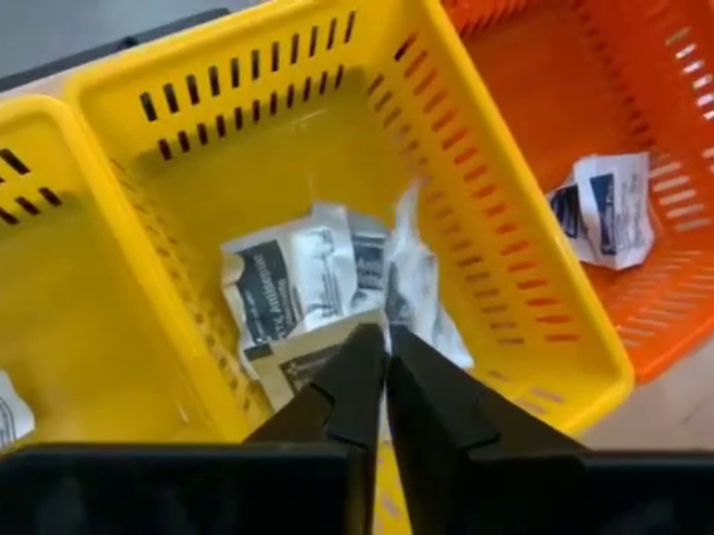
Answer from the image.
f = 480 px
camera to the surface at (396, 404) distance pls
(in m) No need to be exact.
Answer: ~0.09 m
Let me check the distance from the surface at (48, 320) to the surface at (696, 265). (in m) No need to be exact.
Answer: ~0.25 m
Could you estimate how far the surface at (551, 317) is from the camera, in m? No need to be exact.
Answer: ~0.16 m
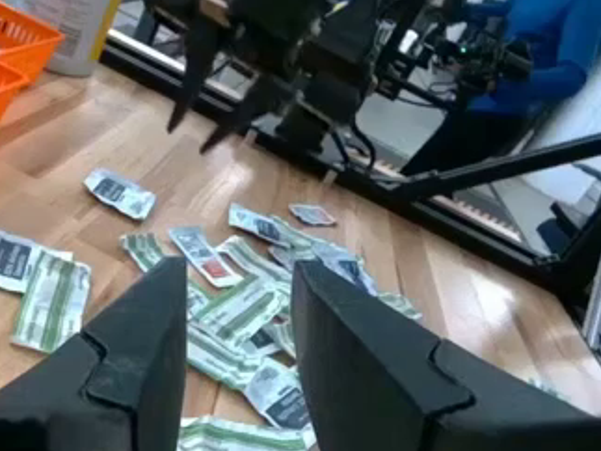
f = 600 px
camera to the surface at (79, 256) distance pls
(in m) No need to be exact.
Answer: ~0.38 m
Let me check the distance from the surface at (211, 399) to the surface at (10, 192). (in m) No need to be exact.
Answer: ~0.20 m
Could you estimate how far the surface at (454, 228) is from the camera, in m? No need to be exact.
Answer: ~0.79 m
